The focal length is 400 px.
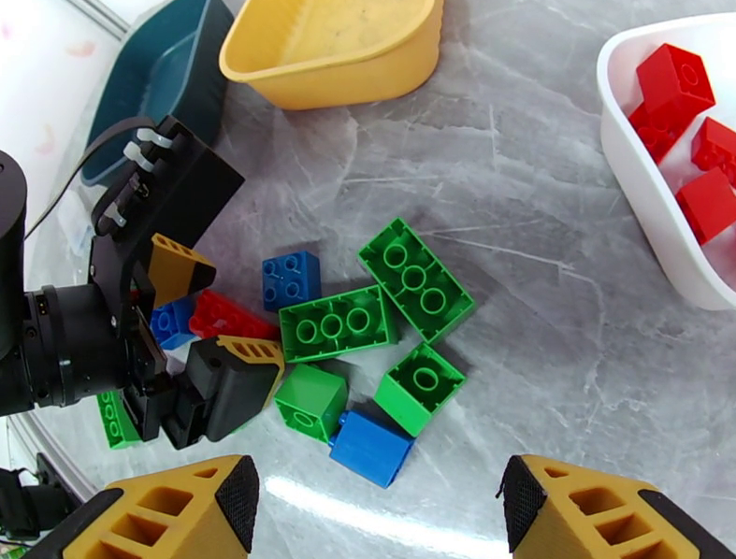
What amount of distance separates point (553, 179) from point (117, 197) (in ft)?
0.779

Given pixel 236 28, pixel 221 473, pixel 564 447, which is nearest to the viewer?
pixel 221 473

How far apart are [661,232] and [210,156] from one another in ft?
0.680

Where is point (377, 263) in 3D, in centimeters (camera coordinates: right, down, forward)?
(0.5, -0.9, 21.8)

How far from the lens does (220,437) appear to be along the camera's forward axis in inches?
7.54

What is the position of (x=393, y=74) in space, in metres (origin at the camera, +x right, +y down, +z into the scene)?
(0.015, -0.128, 0.222)

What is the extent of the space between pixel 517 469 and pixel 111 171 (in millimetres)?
341

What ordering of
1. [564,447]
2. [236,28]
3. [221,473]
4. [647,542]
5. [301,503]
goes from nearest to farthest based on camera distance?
[647,542] → [221,473] → [564,447] → [301,503] → [236,28]

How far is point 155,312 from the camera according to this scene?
0.269 metres

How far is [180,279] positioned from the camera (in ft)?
0.808

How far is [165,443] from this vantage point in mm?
269

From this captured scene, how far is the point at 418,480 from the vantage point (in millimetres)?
201

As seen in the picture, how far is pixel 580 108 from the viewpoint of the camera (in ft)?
0.686

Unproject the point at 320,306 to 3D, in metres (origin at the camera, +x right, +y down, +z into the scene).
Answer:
(-0.027, 0.015, 0.224)

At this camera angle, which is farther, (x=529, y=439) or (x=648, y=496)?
(x=529, y=439)

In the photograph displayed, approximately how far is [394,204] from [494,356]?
10.9 centimetres

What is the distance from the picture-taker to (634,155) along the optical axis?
0.456 feet

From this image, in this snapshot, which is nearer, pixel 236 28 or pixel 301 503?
pixel 301 503

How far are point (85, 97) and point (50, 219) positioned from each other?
279mm

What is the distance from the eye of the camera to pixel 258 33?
270 mm

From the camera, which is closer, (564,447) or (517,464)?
(517,464)

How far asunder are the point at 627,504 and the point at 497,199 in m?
0.188

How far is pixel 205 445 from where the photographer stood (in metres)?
0.255
